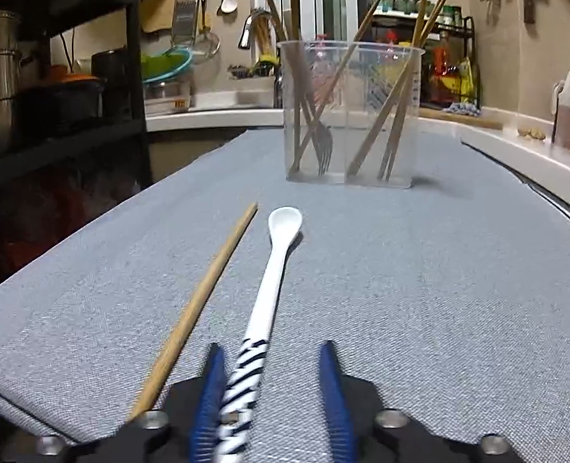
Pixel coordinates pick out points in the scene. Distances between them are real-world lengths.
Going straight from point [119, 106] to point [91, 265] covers 926mm.
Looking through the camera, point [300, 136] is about 367mm away.
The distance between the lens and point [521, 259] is 208mm.
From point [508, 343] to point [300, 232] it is 154mm.
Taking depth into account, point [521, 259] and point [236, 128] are 758mm apart.
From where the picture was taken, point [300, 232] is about 245mm away.
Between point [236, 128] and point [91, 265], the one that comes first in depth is point [91, 265].
